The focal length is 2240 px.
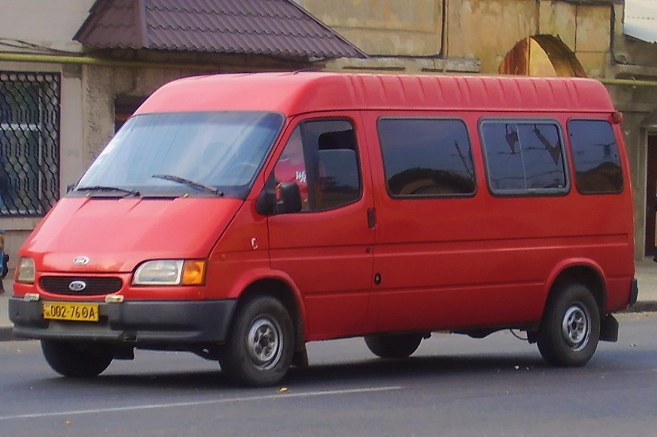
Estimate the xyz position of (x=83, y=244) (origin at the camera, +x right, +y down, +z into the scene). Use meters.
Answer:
(-1.60, 0.17, 14.66)

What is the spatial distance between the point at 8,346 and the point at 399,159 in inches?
243

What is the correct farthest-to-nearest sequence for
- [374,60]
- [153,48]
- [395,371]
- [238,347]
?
[374,60] → [153,48] → [395,371] → [238,347]

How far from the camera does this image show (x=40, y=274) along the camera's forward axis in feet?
48.5

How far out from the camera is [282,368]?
15.0 metres

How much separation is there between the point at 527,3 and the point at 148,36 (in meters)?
10.8

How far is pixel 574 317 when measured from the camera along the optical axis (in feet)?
60.4

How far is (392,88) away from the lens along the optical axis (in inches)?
654

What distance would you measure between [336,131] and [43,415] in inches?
153

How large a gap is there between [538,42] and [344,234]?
981 inches

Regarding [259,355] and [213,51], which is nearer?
[259,355]

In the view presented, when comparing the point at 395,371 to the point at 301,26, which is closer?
the point at 395,371

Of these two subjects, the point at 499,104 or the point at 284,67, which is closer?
the point at 499,104

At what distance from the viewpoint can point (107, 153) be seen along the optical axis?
16.1 m

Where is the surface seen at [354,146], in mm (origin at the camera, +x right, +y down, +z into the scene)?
(186, -516, 16010)

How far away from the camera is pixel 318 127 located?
51.4 feet

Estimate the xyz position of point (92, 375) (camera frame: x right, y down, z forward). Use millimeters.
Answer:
(-1687, 1125, 16045)

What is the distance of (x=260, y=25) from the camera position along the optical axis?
3195cm

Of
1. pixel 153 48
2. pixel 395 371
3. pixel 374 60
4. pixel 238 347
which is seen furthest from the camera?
pixel 374 60

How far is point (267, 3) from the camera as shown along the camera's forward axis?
32439 millimetres

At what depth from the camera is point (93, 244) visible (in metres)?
14.6

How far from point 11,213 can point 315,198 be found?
52.9 ft

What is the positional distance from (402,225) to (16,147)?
15.5 meters
